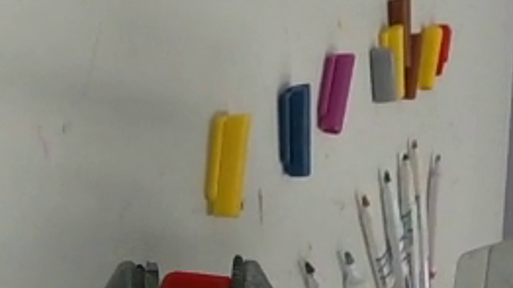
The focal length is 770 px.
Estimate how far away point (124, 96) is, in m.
0.254
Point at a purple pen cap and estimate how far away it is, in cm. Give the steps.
Location: (339, 63)
Opposite edges: (327, 132), (340, 53)
Size in the image = √((340 - 327)² + (132 - 53)²) = 80 px
True size ≈ 4.1 cm
Distance = focal length · true size / size in the image = 770 · 4.1 / 80 = 39.5 cm
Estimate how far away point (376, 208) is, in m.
0.452
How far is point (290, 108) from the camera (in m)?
0.344
